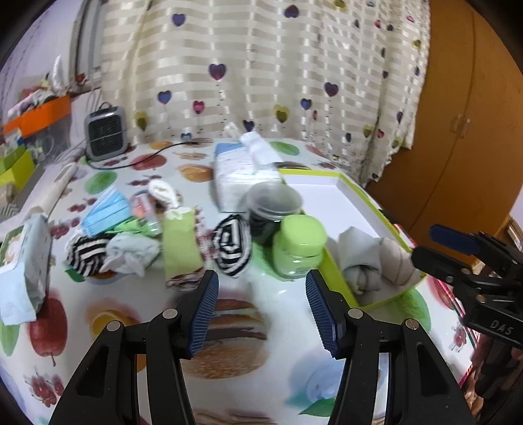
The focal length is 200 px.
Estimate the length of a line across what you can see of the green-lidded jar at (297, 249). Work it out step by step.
True span ~ 7.1 cm
Opposite edges: (290, 277), (306, 215)
Apparent span = sqrt((306 - 290)**2 + (277 - 215)**2) = 64 px
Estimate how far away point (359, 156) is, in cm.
92.3
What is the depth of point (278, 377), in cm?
14.1
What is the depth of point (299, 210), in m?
0.234
